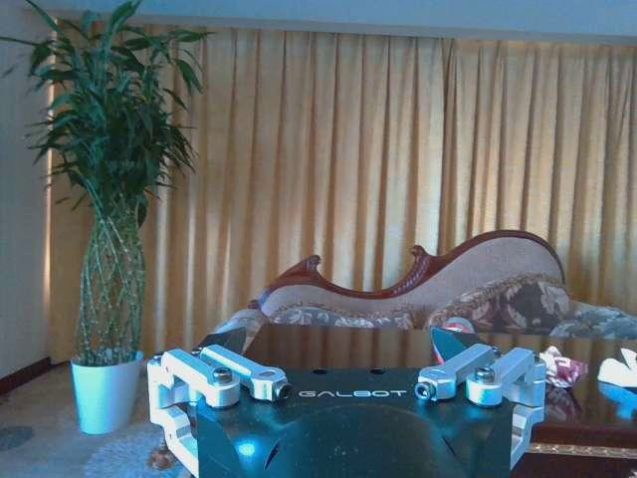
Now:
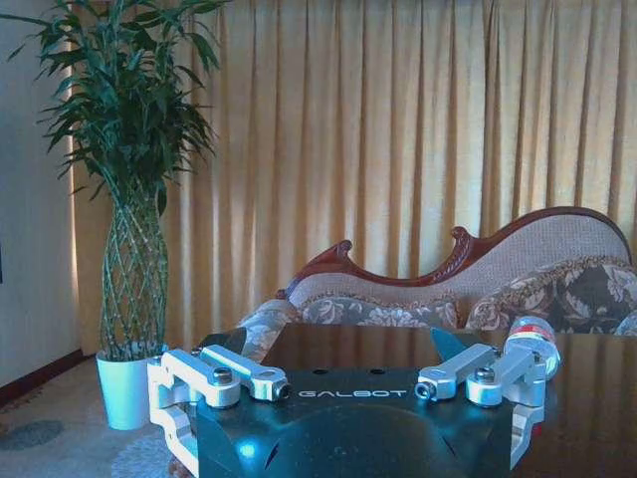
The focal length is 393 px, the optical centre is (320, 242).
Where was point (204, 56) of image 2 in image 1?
[188, 80]
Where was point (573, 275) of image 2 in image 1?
[513, 290]
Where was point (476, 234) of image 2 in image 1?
[434, 252]
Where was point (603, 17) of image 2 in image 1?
[543, 66]
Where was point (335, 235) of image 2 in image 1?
[306, 250]
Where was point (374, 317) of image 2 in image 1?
[339, 325]
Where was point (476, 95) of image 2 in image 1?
[435, 127]
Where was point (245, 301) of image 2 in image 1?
[217, 310]
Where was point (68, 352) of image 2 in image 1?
[35, 360]
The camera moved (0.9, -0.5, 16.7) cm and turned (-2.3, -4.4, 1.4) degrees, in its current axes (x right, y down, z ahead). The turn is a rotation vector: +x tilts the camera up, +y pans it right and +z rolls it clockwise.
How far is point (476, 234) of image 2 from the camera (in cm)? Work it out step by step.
Same point in image 1: (434, 252)
Lens distortion: small
With the camera's turn undone = (434, 252) rotated by (2.3, 4.4, -1.4) degrees = (468, 233)
Disparity in x = 468 − 476 = -8 px, too small to triangulate
Depth ≈ 233.9 cm
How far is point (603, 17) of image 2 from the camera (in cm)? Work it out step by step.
Same point in image 1: (543, 66)
Lens distortion: small
With the camera's turn undone = (543, 66) rotated by (2.3, 4.4, -1.4) degrees = (585, 31)
Disparity in x = 585 − 603 = -18 px
Pixels from centre = 585 − 320 = 265 px
Depth = (focal length × move right − pixels from centre × move ahead) ÷ disparity = (393 × 0.9 − 265 × 16.7) ÷ (-18) = (353.7 − 4425.5) ÷ (-18) = -4071.8 ÷ (-18) = 226.2 cm
